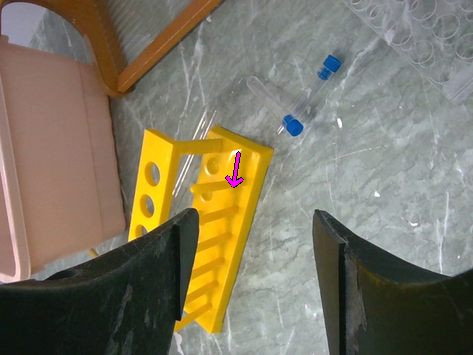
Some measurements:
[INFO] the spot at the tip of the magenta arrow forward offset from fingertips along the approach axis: 11.2 cm.
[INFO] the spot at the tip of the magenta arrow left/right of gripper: Left.
